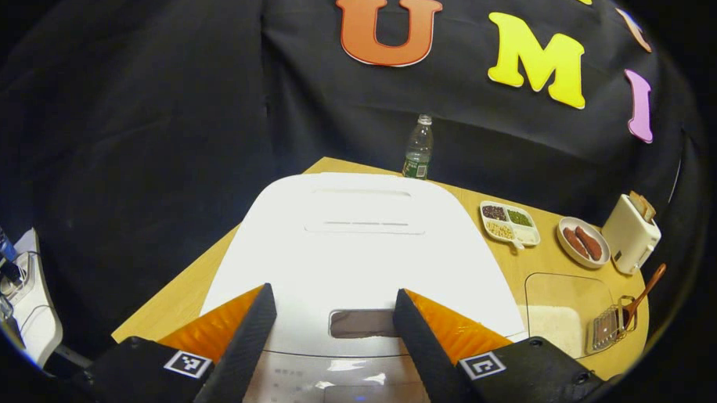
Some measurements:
The picture puts pixel (531, 214) at a depth of 52.5 cm.
Straight-line distance, pixel (145, 213) to pixel (278, 228): 61.0 cm.
The camera is separated from pixel (145, 213) by 52.5 cm.
Pixel (524, 214) is at a depth of 50.6 cm.
When pixel (446, 31) and pixel (230, 346) are compared by camera distance, the farther is pixel (446, 31).
Looking through the camera, pixel (278, 228) is about 23.2 cm away.
The range from the camera to pixel (549, 183) is 60.9 cm.
